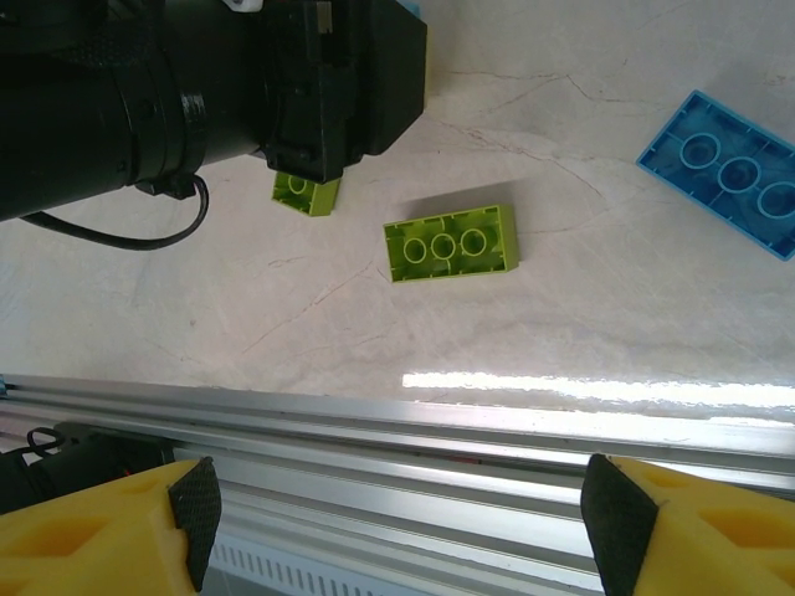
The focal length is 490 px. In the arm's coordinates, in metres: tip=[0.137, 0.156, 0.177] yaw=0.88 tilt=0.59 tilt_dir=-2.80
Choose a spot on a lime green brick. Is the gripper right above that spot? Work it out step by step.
Lime green brick: pixel (465, 242)
Where the gripper would land: (571, 319)
Offset right in the image ~ -0.047 m
Offset up in the image ~ 0.038 m
Image right, in the arm's axes = (cos(yaw), sin(yaw)) = (cos(0.88), sin(0.88)) = (0.637, 0.771)
Image up, in the arm's axes = (-sin(yaw), cos(yaw)) = (-0.771, 0.637)
Move = offset right * image right + offset up * image up = -0.047 * (0.637, 0.771) + 0.038 * (-0.771, 0.637) = (-0.059, -0.012) m
Target = tip + move = (0.137, 0.156) + (-0.059, -0.012) = (0.078, 0.144) m
Distance to move = sqrt((-0.059)**2 + (-0.012)**2) = 0.060 m
Lined up (within 0.02 m)? 0.060 >= 0.02, so no
